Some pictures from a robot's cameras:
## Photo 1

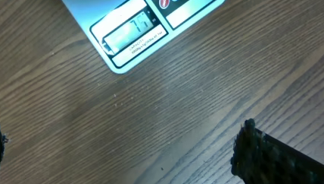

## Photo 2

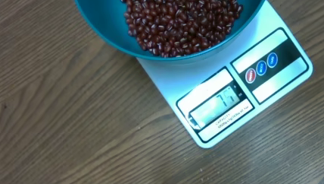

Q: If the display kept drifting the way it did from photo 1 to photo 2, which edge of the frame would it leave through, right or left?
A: Right.
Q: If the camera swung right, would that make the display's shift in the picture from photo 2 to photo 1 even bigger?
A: Yes.
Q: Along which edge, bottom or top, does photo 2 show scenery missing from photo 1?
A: Top.
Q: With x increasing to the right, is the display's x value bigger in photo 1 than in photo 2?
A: No.
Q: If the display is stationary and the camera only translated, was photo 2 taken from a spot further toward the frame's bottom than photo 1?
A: No.
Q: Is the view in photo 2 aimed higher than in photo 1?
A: Yes.
